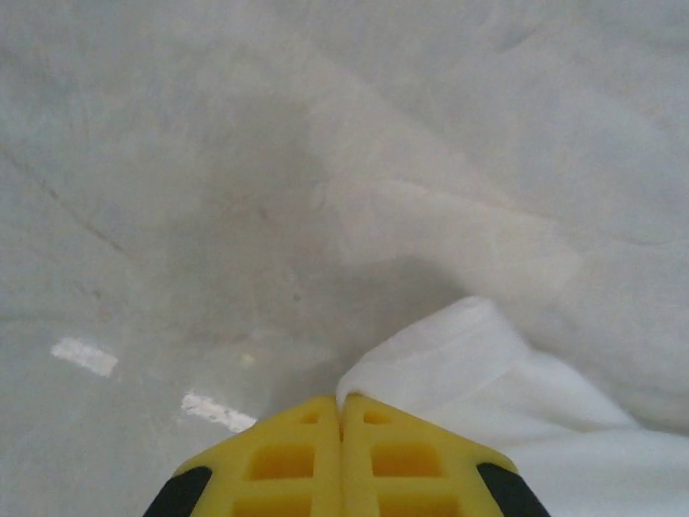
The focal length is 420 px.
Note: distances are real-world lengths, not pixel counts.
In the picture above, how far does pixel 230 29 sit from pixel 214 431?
11.8 cm

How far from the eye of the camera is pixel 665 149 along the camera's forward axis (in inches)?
5.51

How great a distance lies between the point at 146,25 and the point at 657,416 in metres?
0.23

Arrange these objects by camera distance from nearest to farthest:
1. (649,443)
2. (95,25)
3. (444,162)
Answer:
(95,25)
(444,162)
(649,443)

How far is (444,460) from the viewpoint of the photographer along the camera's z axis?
65 millimetres

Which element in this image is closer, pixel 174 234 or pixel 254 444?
pixel 254 444

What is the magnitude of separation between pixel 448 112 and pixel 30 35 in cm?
10.8

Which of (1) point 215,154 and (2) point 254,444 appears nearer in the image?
(2) point 254,444

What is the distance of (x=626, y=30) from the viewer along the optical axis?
12.7 cm

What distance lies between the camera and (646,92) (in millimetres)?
133

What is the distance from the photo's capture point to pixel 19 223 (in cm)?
10.9

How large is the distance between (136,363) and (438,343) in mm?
94

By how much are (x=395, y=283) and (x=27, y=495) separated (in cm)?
13.1

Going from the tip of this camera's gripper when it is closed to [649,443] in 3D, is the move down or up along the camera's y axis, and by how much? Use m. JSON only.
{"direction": "down", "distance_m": 0.037}

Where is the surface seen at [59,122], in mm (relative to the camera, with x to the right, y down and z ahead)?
(-70, -35, 105)

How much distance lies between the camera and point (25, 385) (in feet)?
0.40

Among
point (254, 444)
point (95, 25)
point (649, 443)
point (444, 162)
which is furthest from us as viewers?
point (649, 443)

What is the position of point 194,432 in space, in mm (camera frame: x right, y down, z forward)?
(-46, 55, 134)

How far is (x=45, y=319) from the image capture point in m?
0.12

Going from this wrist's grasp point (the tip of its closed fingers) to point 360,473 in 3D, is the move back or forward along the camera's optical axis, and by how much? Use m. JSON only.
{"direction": "back", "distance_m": 0.031}

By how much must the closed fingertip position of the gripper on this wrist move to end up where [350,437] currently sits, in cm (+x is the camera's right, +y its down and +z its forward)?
(0.1, -0.5, -2.2)

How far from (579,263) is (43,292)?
167 millimetres

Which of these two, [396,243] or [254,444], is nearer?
[254,444]

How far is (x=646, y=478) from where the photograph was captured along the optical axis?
167 mm

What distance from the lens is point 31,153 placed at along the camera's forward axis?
0.346 ft

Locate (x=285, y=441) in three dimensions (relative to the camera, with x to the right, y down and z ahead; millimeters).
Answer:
(-9, 31, 71)

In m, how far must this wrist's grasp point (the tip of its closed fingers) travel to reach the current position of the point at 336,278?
0.05
